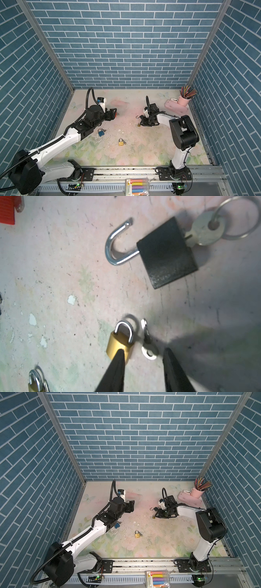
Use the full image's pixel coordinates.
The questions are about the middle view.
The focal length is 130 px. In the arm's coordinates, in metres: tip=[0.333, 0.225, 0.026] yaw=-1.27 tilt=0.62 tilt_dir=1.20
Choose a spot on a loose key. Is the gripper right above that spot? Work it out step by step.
Loose key: pixel (147, 344)
Where the gripper would land: (147, 347)
Error right in the picture ~ 0.001 m
Error up in the picture ~ 0.002 m
Picture right, in the arm's axes = (cos(yaw), sin(yaw)) = (cos(-1.27), sin(-1.27)) = (0.296, -0.955)
Picture up, in the arm's axes = (-sin(yaw), cos(yaw)) = (0.955, 0.296)
Move = error right * picture right + error up * picture up = 0.001 * (0.296, -0.955) + 0.002 * (0.955, 0.296) = (0.002, 0.000) m
Goal = tip + move = (0.333, 0.225) + (0.002, 0.000) = (0.335, 0.225) m
Length of the move = sqrt(0.002**2 + 0.000**2) = 0.002 m
Lined up (within 0.02 m)? 0.002 < 0.02, so yes
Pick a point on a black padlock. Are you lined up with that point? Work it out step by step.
Black padlock: pixel (167, 252)
Where the gripper would land: (147, 347)
Error right in the picture ~ 0.020 m
Error up in the picture ~ 0.066 m
Picture right, in the arm's axes = (cos(yaw), sin(yaw)) = (cos(-1.27), sin(-1.27)) = (0.296, -0.955)
Picture up, in the arm's axes = (-sin(yaw), cos(yaw)) = (0.955, 0.296)
Move = error right * picture right + error up * picture up = 0.020 * (0.296, -0.955) + 0.066 * (0.955, 0.296) = (0.069, 0.000) m
Goal = tip + move = (0.333, 0.225) + (0.069, 0.000) = (0.402, 0.225) m
Length of the move = sqrt(0.069**2 + 0.000**2) = 0.069 m
Lined up (within 0.02 m)? 0.069 >= 0.02, so no
